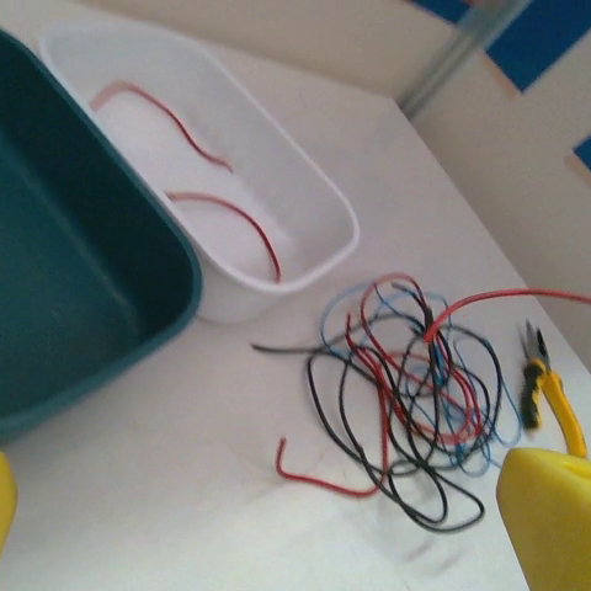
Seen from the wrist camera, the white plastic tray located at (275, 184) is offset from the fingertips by 2.0 centimeters to the right.
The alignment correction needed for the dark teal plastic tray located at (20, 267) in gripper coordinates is 13.4 centimeters to the left and 3.4 centimeters down.
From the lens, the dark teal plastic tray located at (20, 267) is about 27.8 centimeters away.
